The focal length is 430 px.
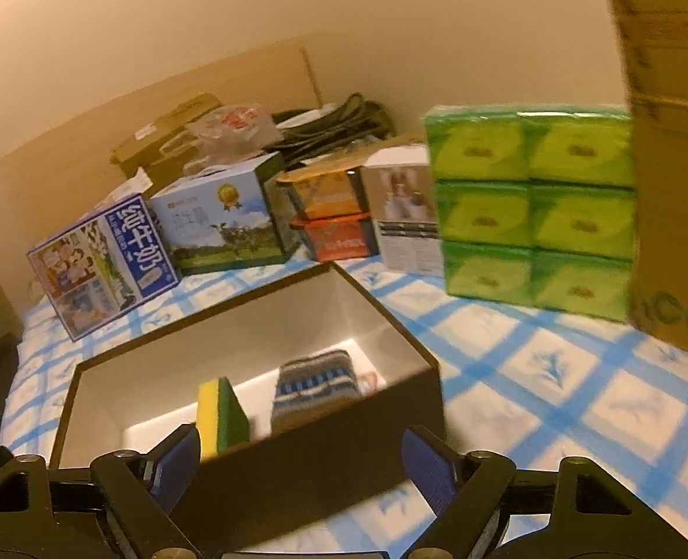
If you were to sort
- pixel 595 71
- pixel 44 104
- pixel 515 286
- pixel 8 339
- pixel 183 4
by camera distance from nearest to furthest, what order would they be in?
pixel 515 286, pixel 595 71, pixel 44 104, pixel 183 4, pixel 8 339

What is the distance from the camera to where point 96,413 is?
1.460 ft

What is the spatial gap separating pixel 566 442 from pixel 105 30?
73.68 inches

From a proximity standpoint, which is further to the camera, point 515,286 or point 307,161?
point 307,161

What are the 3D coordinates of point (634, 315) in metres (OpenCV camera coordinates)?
(0.354, 0.033, 0.444)

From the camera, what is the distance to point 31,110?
1252 mm

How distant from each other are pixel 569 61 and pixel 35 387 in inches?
53.49

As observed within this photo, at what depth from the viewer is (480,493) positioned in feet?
0.24

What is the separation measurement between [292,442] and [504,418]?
219mm

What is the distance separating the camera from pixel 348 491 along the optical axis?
1.093 ft

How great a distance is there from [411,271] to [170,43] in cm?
145.4

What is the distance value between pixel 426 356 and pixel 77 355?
726mm

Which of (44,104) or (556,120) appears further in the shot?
(44,104)

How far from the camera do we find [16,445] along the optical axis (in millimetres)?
518

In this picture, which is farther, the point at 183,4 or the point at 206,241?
the point at 183,4

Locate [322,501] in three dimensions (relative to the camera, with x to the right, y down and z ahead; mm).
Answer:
(-15, 183, 329)

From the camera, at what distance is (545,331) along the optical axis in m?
0.49

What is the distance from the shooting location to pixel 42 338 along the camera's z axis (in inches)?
34.44

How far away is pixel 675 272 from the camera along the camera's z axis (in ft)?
1.22

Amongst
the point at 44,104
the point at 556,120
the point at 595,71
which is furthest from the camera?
the point at 44,104

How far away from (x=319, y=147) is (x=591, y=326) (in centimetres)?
106.5

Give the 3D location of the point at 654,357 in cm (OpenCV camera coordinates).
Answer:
(34.8, 7.4, 38.9)

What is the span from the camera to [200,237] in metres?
0.90
